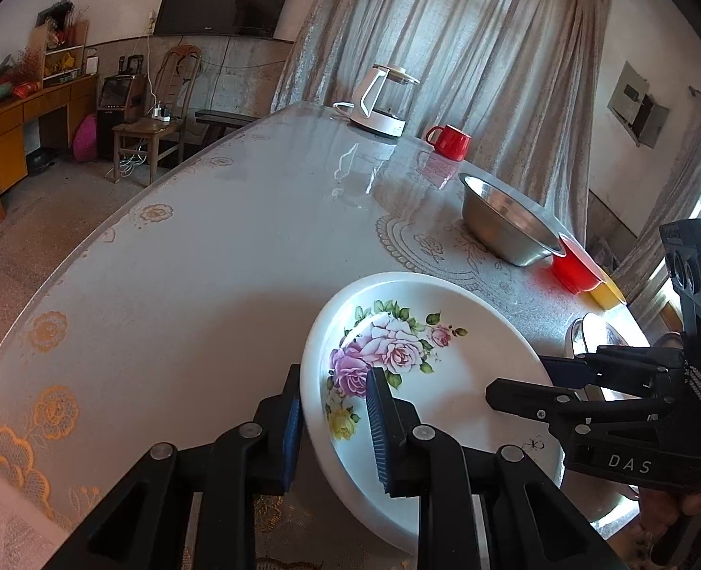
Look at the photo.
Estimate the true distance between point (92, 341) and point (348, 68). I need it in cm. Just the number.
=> 197
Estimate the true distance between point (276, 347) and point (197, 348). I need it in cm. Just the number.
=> 4
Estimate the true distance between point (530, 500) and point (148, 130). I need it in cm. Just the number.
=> 209
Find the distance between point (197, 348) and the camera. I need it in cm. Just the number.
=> 12
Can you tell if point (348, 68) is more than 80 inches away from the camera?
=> no
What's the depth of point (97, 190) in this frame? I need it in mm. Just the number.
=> 1320
